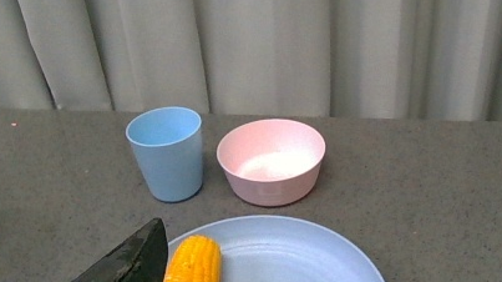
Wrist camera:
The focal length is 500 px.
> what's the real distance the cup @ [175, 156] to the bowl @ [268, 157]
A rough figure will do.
13cm
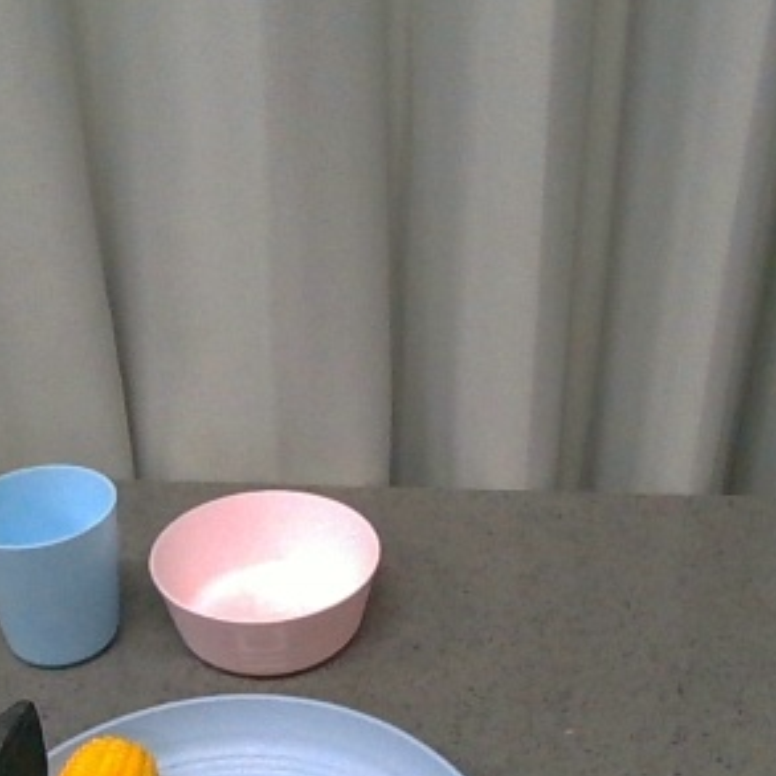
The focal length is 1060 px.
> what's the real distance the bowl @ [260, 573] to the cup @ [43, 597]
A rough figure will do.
13cm
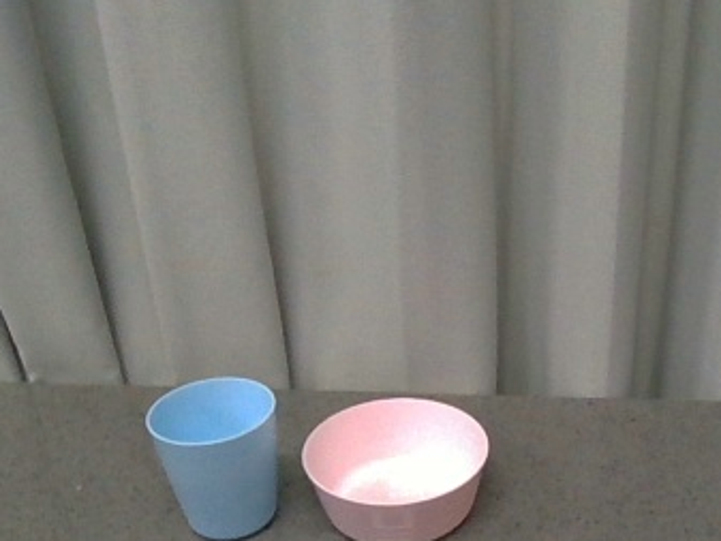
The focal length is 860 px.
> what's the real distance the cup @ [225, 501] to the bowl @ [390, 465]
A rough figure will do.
12cm
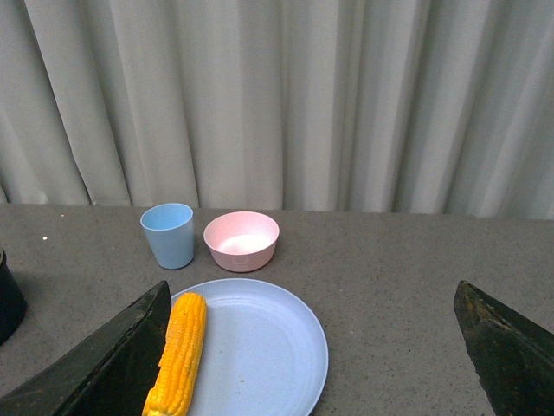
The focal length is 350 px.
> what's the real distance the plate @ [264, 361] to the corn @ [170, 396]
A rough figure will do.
11cm
